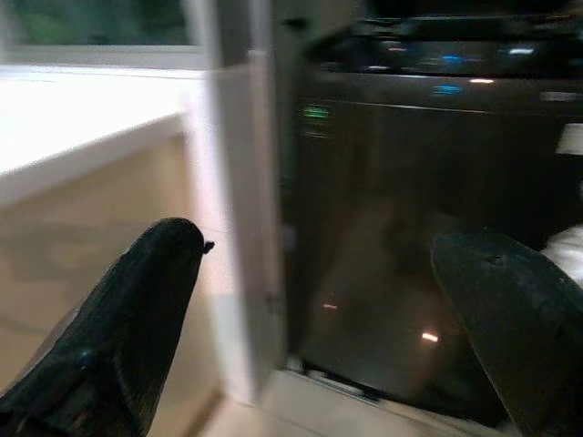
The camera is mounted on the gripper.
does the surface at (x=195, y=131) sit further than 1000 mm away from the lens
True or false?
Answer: False
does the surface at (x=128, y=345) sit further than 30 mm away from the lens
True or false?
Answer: True
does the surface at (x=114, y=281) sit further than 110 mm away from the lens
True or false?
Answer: False
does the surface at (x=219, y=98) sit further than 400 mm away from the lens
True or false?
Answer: True
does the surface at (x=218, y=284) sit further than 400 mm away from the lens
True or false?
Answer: True
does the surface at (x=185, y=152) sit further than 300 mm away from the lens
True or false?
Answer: True
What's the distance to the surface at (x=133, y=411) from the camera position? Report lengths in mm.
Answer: 64
